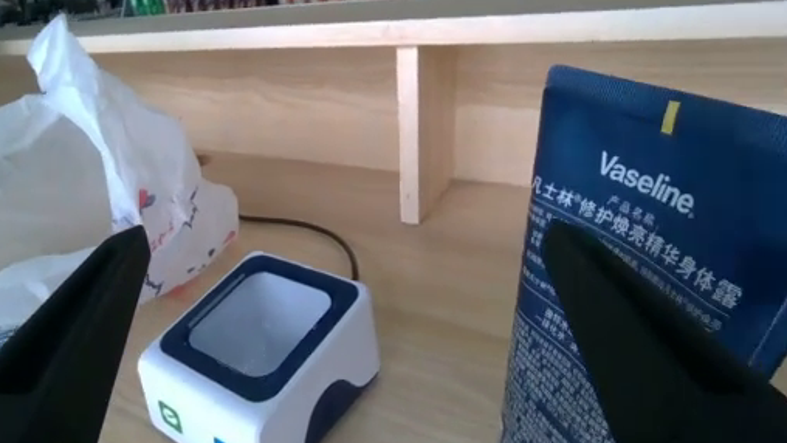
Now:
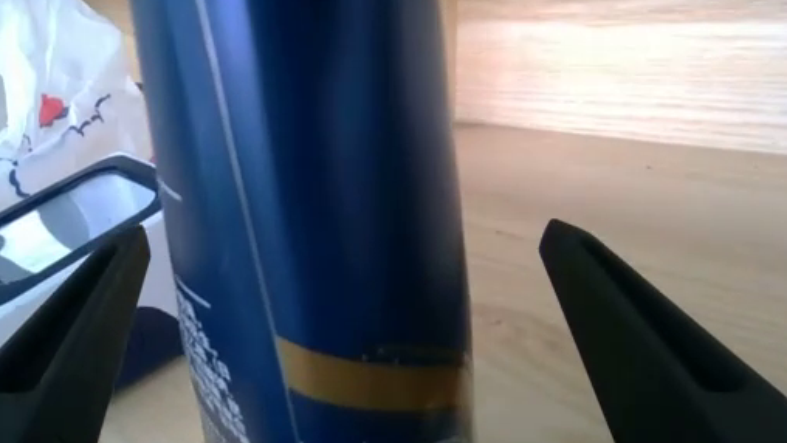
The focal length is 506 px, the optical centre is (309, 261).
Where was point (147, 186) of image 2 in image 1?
[320, 288]
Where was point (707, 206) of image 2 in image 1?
hidden
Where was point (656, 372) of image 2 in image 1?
on the gripper
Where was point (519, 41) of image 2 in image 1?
[506, 122]
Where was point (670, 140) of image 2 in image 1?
hidden
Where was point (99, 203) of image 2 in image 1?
[286, 304]
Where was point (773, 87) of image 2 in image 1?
hidden
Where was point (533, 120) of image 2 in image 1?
[517, 179]
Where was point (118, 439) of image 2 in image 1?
out of view
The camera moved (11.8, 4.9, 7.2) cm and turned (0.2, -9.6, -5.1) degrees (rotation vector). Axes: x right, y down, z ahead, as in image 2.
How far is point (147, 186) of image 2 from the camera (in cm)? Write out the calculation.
In image 1: (320, 288)
Lens distortion: small
With the camera's turn undone = (320, 288) rotated by (-0.2, 9.6, 5.1) degrees = (403, 295)
Shift in x = 403 − 147 = 256 px
Pixels from centre = 403 − 309 = 94 px
Depth = (focal length × move right − pixels from centre × move ahead) ÷ shift = (506 × 11.8 − 94 × 7.2) ÷ 256 = (5970.8 − 676.8) ÷ 256 = 5294 ÷ 256 = 20.7 cm
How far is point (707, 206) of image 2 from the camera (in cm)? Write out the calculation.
In image 1: hidden, so can't triangulate
Depth by eye ≈ 25.0 cm
